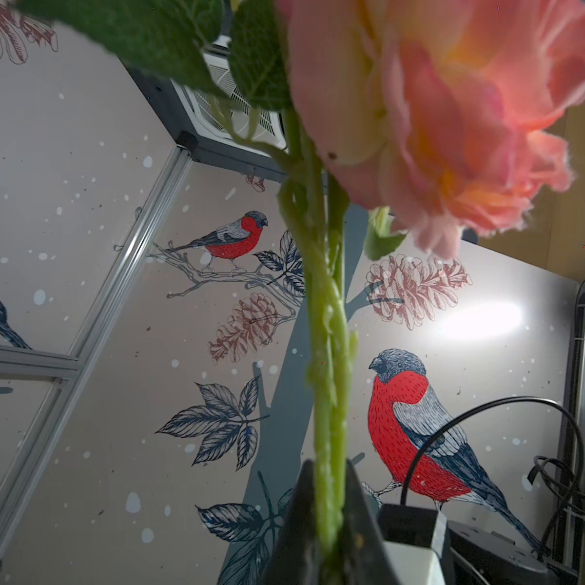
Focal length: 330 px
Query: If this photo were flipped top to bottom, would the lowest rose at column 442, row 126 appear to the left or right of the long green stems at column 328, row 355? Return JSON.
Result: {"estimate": "right"}
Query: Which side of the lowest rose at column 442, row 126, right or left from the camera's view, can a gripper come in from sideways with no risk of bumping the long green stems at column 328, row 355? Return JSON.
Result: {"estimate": "right"}
